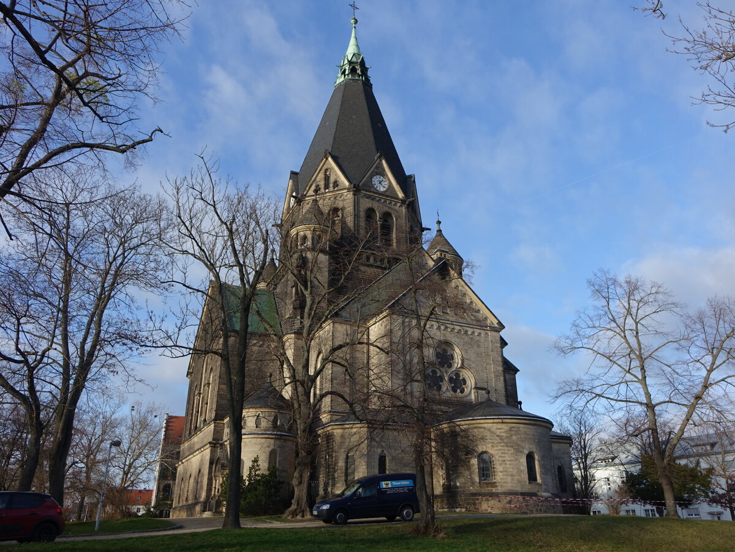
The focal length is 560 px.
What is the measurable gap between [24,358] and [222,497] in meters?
15.5

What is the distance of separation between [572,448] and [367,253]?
32.5 meters

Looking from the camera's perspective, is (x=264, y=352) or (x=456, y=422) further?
(x=264, y=352)

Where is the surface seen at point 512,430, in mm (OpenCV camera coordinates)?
(6384, 6787, 24578)

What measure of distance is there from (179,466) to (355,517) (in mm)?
27069

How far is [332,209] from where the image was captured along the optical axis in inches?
1512

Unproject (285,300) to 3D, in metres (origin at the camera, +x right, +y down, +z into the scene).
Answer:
(-5.22, 1.58, 35.78)

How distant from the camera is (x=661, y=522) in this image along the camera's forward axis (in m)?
18.4

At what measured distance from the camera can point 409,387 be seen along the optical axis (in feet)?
90.5

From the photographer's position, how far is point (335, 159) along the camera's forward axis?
139 feet

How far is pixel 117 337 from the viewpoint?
14.8 metres

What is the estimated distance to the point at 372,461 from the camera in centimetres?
2550

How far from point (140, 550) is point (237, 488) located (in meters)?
4.27

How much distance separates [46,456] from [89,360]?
16589mm

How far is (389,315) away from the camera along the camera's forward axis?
27969 millimetres

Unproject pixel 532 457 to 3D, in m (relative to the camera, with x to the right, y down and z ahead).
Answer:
(7.26, 7.96, 24.62)

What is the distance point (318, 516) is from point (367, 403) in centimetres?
380

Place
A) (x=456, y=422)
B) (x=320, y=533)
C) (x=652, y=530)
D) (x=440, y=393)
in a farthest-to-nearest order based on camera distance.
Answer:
(x=440, y=393) → (x=456, y=422) → (x=652, y=530) → (x=320, y=533)

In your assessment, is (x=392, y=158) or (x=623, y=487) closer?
(x=623, y=487)

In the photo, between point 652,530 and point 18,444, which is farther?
point 18,444

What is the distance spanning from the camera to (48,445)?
3284cm

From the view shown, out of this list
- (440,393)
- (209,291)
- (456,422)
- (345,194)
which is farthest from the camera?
(345,194)

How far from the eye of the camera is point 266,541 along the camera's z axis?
1277 centimetres
